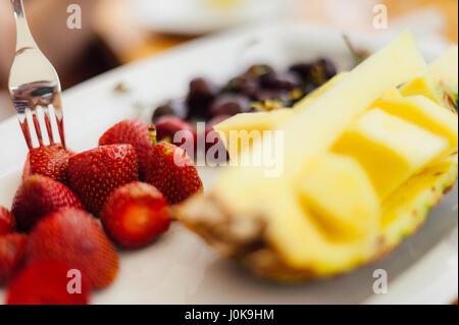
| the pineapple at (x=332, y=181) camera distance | 302 mm. |
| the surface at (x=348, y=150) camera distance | 332 mm. |
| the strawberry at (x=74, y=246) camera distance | 323 mm. |
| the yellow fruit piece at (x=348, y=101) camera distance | 347 mm. |
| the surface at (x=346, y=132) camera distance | 334 mm. |
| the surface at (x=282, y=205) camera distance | 293 mm. |
